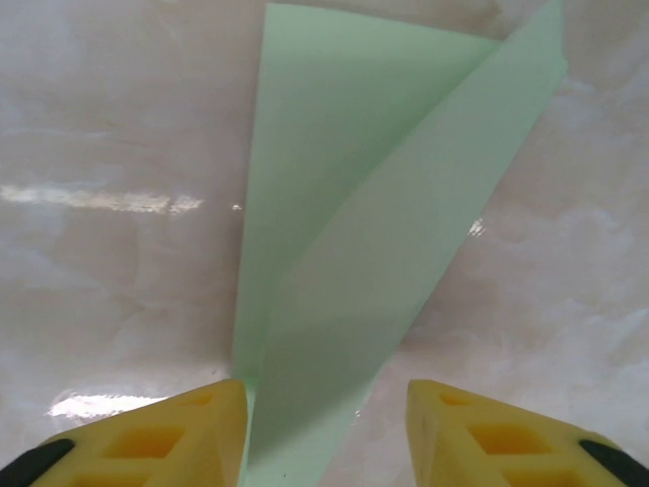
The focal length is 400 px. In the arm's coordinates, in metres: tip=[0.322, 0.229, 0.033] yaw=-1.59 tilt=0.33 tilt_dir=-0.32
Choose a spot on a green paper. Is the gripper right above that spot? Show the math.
Green paper: pixel (392, 124)
Going straight down, the gripper lands at: (318, 356)
Offset right in the picture: about 0.021 m
Offset up in the picture: about 0.066 m
Picture right, in the arm's axes = (cos(yaw), sin(yaw)) = (cos(-1.59), sin(-1.59)) = (-0.019, -1.000)
Picture up, in the arm's axes = (-sin(yaw), cos(yaw)) = (1.000, -0.019)
Move = offset right * picture right + offset up * picture up = 0.021 * (-0.019, -1.000) + 0.066 * (1.000, -0.019) = (0.066, -0.022) m
Target = tip + move = (0.322, 0.229) + (0.066, -0.022) = (0.388, 0.207) m
Length of the move = sqrt(0.066^2 + (-0.022)^2) = 0.070 m
Lined up (within 0.02 m)? 0.070 >= 0.02, so no
